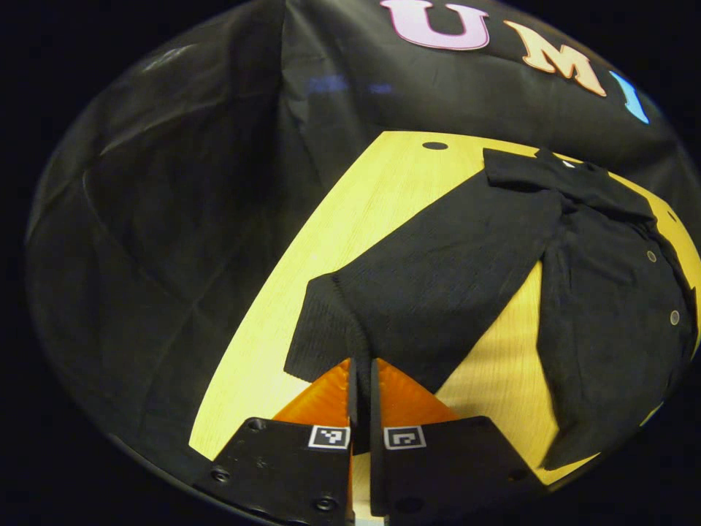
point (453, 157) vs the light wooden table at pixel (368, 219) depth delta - 10 centimetres.
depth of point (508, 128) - 43 centimetres.
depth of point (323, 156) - 69 centimetres.
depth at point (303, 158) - 64 centimetres.
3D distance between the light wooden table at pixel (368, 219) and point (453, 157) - 25 centimetres.
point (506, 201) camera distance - 22 centimetres.
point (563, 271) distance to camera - 14 centimetres.
